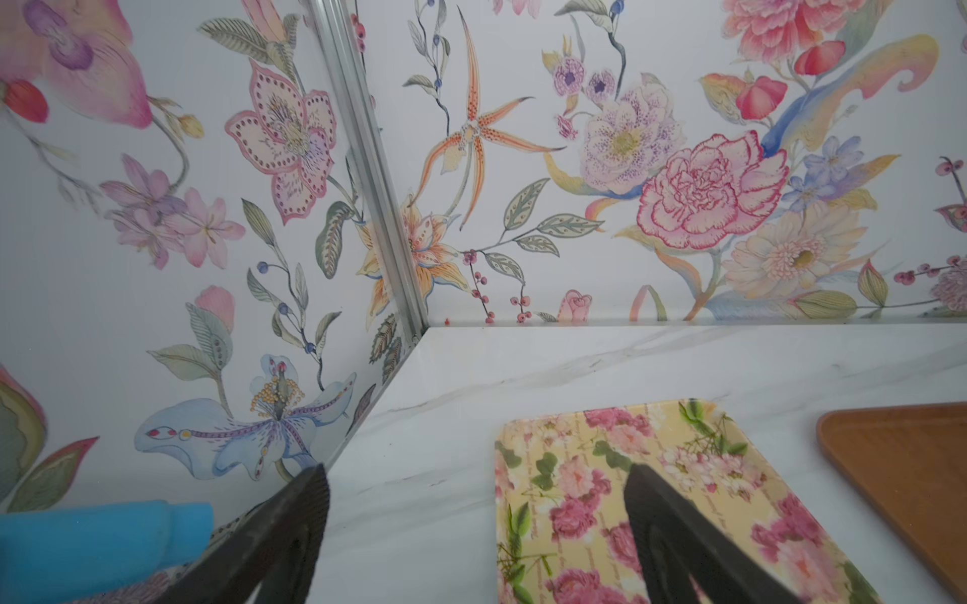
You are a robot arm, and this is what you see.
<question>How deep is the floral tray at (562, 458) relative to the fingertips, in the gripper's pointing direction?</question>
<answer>5.8 inches from the fingertips.</answer>
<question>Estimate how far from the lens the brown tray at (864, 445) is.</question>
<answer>10.6 inches from the camera.</answer>
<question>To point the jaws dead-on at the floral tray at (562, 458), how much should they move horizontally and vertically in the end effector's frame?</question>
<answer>Shift 3.0 inches to the right and 6.8 inches down.</answer>
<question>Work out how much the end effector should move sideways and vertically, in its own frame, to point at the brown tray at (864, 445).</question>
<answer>To line the gripper up with the brown tray at (864, 445) in its own frame, it should move 12.0 inches to the right and 5.3 inches down.</answer>
